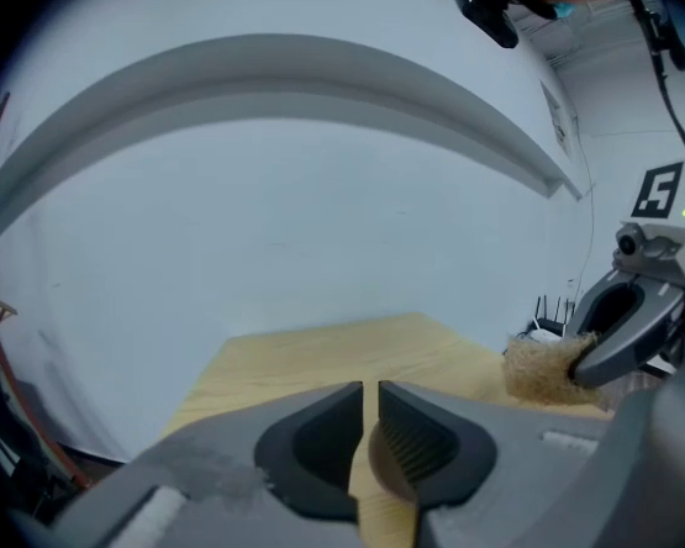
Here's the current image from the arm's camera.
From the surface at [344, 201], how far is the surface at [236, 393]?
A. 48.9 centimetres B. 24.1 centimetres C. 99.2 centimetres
A
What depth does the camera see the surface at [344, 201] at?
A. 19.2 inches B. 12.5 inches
A
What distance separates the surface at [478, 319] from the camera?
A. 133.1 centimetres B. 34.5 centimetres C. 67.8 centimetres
C
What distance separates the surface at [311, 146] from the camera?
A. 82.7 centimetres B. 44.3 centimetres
B
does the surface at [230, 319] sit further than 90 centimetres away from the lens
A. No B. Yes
A
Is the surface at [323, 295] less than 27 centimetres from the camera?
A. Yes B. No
B
